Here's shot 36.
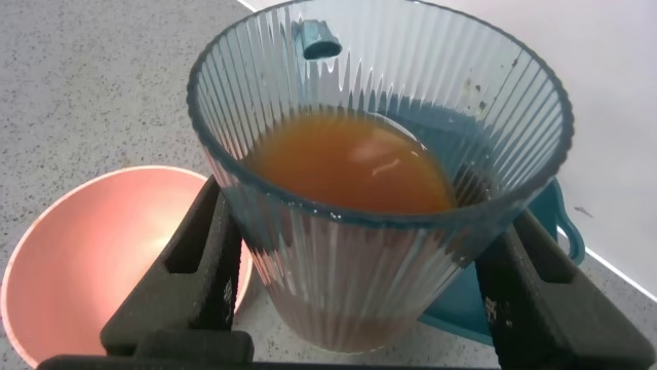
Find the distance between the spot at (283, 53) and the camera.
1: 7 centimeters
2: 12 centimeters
2
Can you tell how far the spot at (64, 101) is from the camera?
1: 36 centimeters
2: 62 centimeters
1
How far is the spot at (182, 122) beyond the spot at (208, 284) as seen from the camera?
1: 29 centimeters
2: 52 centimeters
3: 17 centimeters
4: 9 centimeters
1
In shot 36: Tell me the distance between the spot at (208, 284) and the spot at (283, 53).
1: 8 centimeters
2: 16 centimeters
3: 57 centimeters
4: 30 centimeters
1
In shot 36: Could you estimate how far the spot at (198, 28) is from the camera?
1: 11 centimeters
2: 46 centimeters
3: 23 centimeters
2
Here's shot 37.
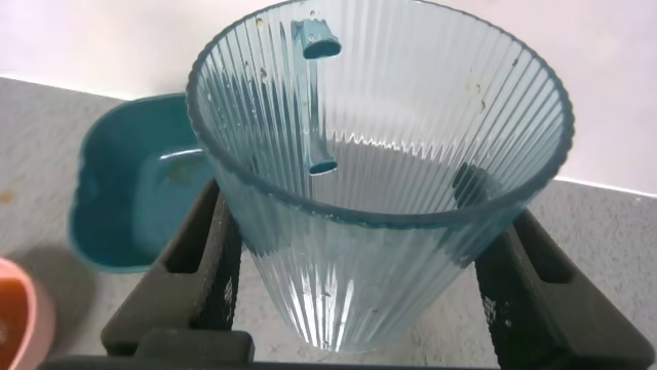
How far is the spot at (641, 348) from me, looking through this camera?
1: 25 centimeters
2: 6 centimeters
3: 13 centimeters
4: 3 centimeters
2
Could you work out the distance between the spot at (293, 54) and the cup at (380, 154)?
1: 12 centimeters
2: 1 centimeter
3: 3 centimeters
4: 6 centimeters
4
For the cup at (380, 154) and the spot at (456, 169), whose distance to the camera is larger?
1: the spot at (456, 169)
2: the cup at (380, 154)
2
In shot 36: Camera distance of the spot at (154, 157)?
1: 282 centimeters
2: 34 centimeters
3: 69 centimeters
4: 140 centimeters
2
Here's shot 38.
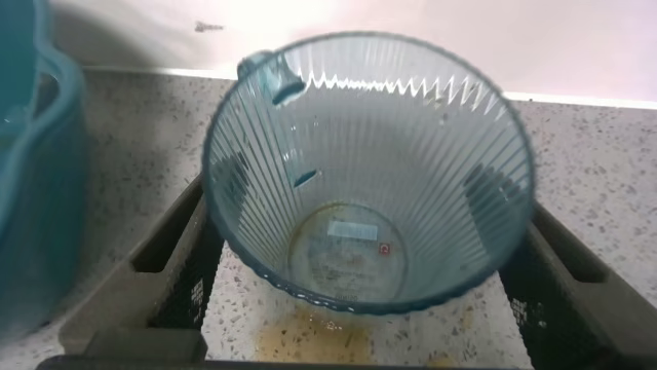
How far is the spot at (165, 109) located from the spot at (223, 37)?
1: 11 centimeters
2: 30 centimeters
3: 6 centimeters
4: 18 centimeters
3
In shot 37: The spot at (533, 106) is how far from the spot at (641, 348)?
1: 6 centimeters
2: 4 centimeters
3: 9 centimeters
1
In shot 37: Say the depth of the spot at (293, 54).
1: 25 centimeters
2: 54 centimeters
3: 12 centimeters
3
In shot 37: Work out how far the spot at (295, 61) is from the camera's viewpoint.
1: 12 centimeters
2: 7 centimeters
1
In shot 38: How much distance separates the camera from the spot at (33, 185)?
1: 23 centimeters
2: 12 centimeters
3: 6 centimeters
2
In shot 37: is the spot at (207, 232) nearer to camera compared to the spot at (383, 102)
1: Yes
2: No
1
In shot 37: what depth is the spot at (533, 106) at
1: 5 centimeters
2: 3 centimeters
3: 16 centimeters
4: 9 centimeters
4
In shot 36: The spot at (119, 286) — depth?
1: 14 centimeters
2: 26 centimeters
2
